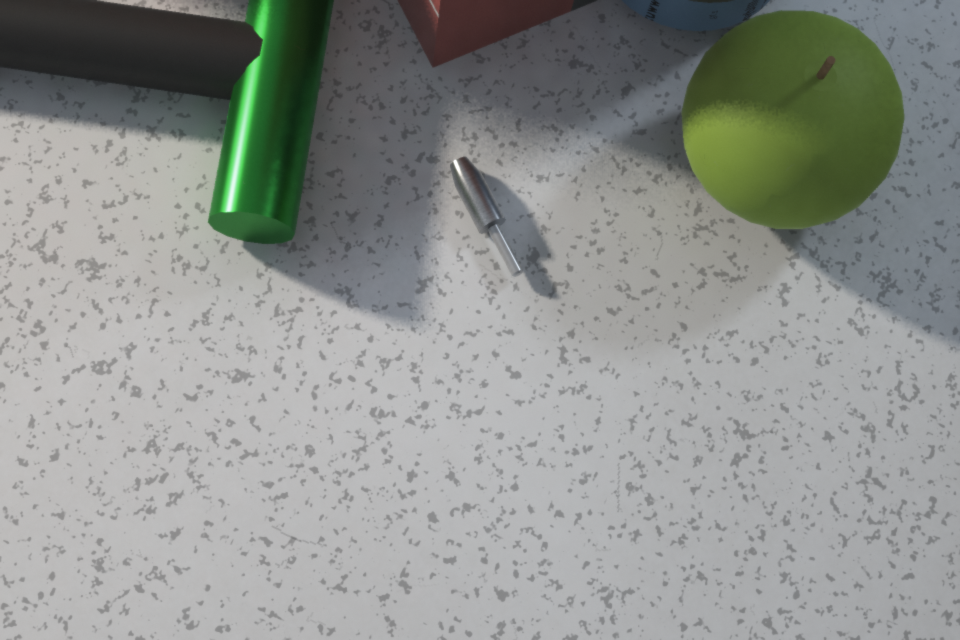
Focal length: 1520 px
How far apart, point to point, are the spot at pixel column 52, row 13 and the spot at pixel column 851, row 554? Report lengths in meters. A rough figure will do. about 0.30 m
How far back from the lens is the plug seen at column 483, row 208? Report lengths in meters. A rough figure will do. about 0.48 m
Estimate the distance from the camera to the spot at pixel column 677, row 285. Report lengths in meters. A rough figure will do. about 0.49 m
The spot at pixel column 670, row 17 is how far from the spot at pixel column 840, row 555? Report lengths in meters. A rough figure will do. about 0.18 m
